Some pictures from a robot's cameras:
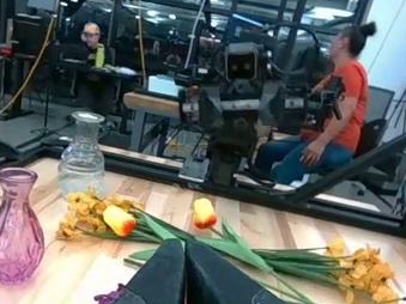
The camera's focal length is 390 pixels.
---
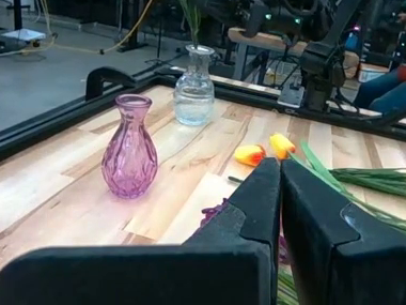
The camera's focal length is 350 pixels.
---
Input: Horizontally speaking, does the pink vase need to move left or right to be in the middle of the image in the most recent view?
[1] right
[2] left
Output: [1]
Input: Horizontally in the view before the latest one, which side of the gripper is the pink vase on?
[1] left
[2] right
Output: [1]
